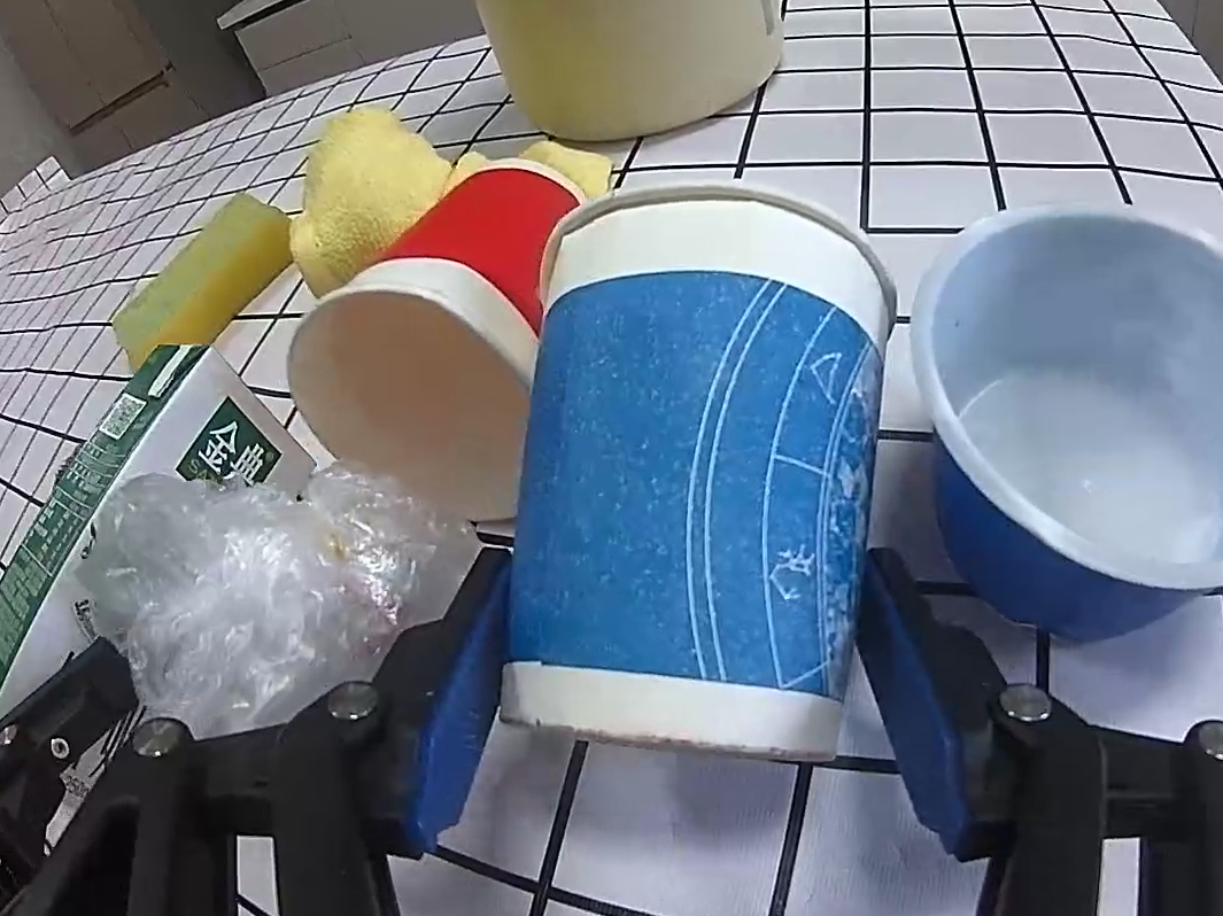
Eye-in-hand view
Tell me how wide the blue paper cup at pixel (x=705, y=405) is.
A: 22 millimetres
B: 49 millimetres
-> B
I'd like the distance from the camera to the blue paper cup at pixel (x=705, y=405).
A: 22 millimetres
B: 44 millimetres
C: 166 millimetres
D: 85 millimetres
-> D
